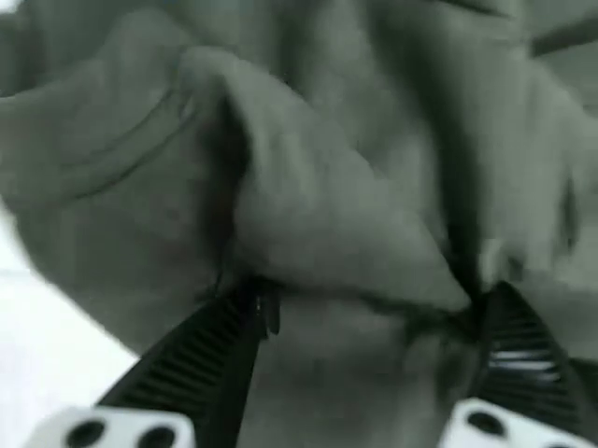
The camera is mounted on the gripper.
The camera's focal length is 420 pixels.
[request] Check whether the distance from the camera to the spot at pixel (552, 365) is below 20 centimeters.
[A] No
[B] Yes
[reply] [B] Yes
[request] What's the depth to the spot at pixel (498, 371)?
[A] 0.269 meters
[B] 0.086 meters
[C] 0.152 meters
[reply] [B] 0.086 meters
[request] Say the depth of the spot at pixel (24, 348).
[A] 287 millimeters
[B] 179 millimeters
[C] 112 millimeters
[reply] [B] 179 millimeters
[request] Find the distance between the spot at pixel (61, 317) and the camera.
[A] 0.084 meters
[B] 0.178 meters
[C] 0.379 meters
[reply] [B] 0.178 meters
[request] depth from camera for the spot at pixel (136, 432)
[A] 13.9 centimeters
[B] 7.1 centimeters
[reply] [B] 7.1 centimeters
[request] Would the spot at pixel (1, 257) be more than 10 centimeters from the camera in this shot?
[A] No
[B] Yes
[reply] [B] Yes
